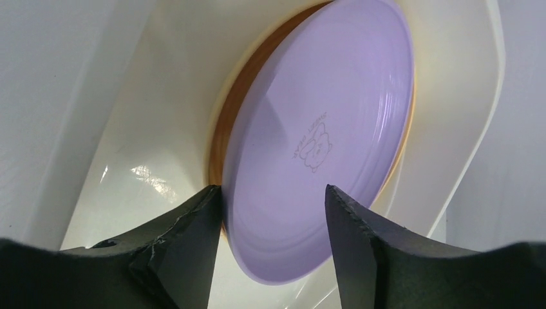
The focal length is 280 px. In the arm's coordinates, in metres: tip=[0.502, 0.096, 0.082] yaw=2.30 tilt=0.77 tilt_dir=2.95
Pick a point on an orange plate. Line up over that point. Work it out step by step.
Orange plate: at (224, 125)
Where the gripper would land: (249, 174)
Error right in the image ≈ 0.000 m
Error up in the image ≈ 0.023 m
Image right, in the arm's axes = (cos(yaw), sin(yaw)) = (cos(2.30), sin(2.30)) = (-0.666, 0.746)
Image up, in the arm's axes = (-sin(yaw), cos(yaw)) = (-0.746, -0.666)
Move = error right × image right + error up × image up = 0.000 × (-0.666, 0.746) + 0.023 × (-0.746, -0.666) = (-0.017, -0.015) m
Goal = tip + move = (0.502, 0.096) + (-0.017, -0.015) = (0.485, 0.081) m
Distance to move = √((-0.017)² + (-0.015)²) = 0.023 m
Lined up before moving (within 0.02 m)? 0.023 ≥ 0.02, so no
